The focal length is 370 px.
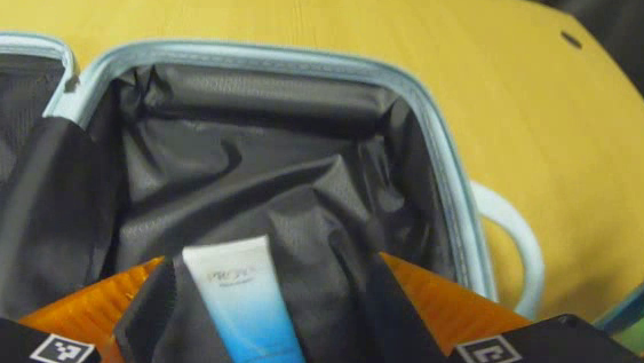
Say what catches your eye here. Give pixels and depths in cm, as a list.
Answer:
- open suitcase (276, 61): 23.2 cm
- white-and-blue tube (251, 326): 17.8 cm

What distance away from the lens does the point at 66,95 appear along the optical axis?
0.174 m

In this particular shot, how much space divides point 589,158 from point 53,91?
549 millimetres

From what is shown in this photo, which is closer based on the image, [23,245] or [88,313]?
[88,313]

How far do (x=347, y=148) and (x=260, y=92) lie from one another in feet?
0.263

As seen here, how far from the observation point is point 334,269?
8.90 inches

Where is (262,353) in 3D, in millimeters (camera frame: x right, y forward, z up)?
(-27, 171, -103)

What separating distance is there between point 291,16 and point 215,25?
0.294 feet

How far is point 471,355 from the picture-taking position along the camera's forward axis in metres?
0.072

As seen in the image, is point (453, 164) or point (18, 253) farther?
point (453, 164)

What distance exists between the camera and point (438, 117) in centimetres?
21.8

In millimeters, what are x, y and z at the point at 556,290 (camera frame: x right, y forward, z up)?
(207, 262, -118)

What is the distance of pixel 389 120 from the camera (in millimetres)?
259

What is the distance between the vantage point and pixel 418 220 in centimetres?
22.6

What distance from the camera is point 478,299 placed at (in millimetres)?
108

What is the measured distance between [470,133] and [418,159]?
0.139m

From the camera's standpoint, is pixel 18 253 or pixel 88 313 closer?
pixel 88 313

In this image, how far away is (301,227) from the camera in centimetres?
23.6
